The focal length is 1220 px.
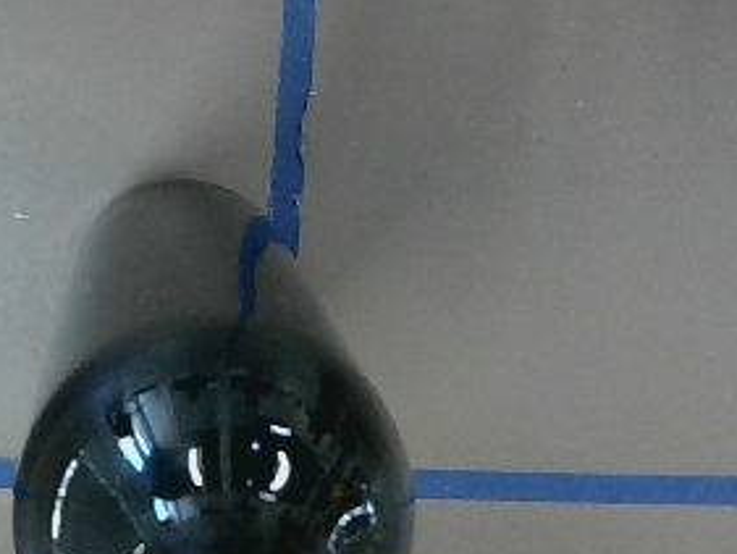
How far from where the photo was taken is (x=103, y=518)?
193 mm

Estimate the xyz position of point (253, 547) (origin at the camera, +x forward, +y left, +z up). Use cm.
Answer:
(18.2, 1.7, -4.0)

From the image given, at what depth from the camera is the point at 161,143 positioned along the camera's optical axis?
35.0 centimetres

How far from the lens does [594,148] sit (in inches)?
14.73

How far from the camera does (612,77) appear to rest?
369 millimetres

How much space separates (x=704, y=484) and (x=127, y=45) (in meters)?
0.228

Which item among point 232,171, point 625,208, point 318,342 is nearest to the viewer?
point 318,342

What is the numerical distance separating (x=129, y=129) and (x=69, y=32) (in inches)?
1.29

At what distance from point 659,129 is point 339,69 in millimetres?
98

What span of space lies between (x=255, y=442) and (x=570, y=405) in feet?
0.704

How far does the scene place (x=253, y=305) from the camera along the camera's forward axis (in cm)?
23.2

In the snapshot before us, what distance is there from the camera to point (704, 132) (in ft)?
1.244

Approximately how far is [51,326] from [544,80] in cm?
16.3

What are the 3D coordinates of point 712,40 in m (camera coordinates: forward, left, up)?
(0.372, -0.100, 0.070)

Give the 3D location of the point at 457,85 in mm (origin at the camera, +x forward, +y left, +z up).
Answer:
(362, -26, 56)

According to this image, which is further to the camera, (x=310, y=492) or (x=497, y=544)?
(x=497, y=544)

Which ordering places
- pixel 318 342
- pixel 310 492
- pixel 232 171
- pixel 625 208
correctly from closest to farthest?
pixel 310 492, pixel 318 342, pixel 232 171, pixel 625 208

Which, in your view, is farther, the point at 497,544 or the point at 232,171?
the point at 497,544

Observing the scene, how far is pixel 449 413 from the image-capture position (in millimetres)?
388

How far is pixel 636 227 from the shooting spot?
38.3cm

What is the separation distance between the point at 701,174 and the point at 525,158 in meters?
0.054

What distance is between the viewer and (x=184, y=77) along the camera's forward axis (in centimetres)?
34.6

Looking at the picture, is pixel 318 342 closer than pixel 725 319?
Yes
